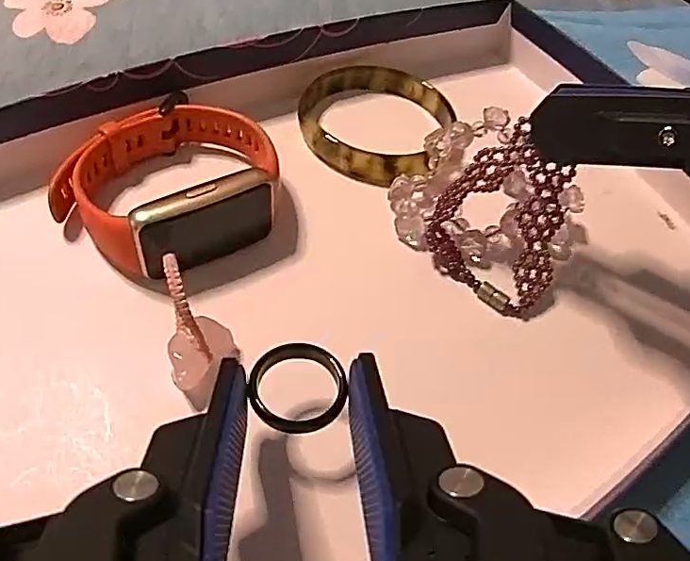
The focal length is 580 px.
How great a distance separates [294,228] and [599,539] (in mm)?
134

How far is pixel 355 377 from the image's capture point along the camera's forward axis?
117 mm

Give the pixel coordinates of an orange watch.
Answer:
(177, 192)

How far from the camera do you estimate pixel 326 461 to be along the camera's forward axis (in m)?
0.14

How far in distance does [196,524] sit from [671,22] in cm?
44.1

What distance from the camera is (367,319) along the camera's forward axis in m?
0.17

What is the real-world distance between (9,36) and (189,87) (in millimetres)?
236

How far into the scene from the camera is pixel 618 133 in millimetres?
133

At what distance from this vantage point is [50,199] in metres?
0.16

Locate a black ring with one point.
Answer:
[298,399]

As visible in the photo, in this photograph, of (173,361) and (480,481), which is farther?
(173,361)

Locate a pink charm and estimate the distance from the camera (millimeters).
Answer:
(199,348), 139 millimeters

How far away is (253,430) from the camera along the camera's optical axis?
142 millimetres

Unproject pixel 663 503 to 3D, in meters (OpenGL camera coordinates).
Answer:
(0.092, -0.066, -0.141)

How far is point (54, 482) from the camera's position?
0.410ft

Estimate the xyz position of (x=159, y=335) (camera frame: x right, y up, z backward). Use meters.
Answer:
(-0.051, -0.016, -0.155)

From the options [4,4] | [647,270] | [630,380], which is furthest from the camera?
[4,4]

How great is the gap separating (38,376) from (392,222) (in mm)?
120

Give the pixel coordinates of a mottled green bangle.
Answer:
(377, 123)

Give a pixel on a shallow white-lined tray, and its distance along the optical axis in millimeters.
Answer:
(647, 399), 162 millimeters

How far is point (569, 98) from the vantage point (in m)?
0.14

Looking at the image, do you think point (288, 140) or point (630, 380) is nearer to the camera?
point (630, 380)
